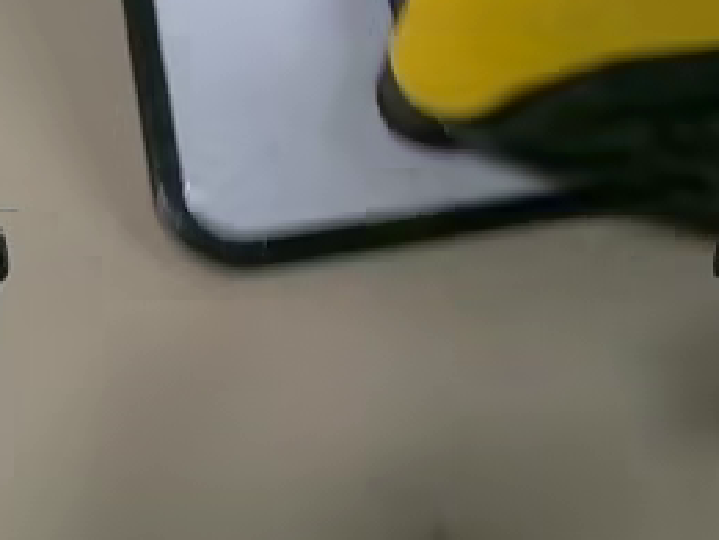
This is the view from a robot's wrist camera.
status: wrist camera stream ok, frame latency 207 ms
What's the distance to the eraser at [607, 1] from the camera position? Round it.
15 centimeters

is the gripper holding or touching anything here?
can't tell from this view

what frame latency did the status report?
The reported frame latency is 207 ms.

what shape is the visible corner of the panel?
rounded

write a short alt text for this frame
A blurry close-up of a yellow and black object over a white panel with a black rim, on a beige surface.

